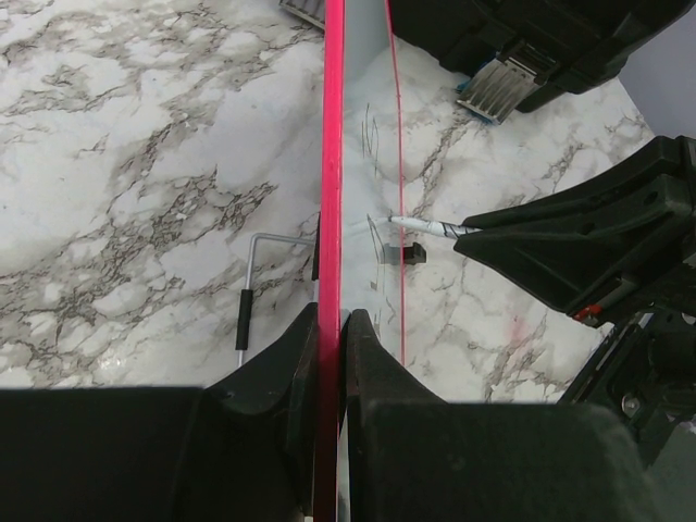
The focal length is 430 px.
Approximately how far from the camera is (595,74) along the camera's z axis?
433 millimetres

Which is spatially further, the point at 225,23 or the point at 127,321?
the point at 225,23

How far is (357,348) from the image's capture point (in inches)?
4.10

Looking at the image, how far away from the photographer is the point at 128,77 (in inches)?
14.59

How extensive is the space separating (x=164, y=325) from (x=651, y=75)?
748 millimetres

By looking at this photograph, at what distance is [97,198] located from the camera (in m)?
0.345

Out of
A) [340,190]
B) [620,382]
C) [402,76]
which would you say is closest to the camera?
[340,190]

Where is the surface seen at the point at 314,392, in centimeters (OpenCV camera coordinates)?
(-0.9, 3.2, 10.7)

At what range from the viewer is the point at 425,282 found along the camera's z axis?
1.472ft

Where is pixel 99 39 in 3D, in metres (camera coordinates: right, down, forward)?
(-0.219, -0.197, 0.367)

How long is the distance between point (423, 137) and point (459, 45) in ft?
0.346

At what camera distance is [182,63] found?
0.391 metres

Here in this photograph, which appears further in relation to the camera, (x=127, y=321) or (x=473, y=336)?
(x=473, y=336)

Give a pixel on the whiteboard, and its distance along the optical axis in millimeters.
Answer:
[331,163], 127 millimeters

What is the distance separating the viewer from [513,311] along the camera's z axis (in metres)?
0.486

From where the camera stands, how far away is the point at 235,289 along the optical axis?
0.373m

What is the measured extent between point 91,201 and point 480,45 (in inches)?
16.02

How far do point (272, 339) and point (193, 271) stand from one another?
91mm
